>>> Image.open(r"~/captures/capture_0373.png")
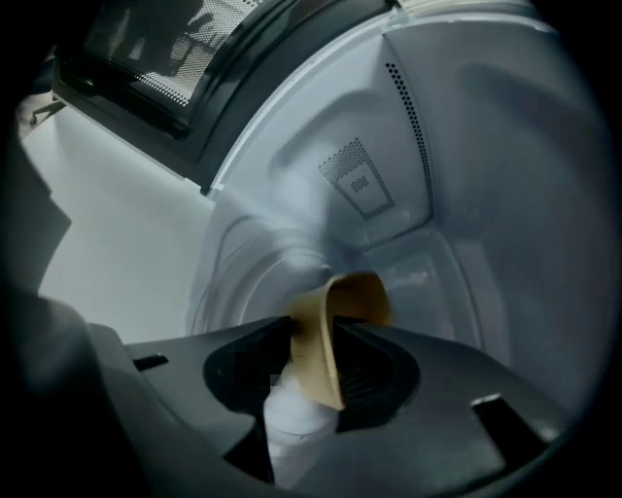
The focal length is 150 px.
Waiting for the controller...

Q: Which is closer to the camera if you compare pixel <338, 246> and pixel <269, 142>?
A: pixel <269, 142>
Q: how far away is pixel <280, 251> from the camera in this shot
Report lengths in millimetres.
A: 161
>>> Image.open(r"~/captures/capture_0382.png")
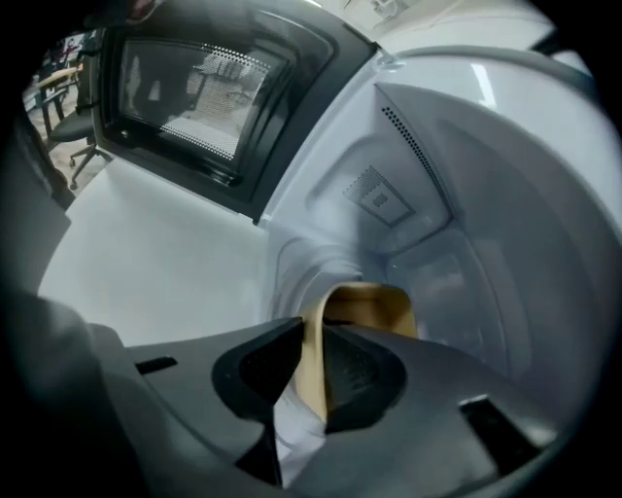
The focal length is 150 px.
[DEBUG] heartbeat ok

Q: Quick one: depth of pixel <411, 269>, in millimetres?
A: 275
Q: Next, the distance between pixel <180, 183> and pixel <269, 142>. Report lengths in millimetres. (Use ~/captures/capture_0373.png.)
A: 112
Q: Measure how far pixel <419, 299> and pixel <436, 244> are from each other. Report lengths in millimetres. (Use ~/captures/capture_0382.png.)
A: 113
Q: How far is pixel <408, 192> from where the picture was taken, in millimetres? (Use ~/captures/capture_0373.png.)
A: 178
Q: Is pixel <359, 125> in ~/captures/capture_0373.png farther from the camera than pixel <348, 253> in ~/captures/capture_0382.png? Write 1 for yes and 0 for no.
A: 0
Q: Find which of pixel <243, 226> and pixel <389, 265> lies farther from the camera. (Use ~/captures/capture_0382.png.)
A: pixel <389, 265>
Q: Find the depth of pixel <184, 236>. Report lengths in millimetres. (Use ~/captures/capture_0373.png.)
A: 118
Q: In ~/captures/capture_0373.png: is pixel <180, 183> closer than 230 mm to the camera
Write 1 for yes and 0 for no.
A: 1
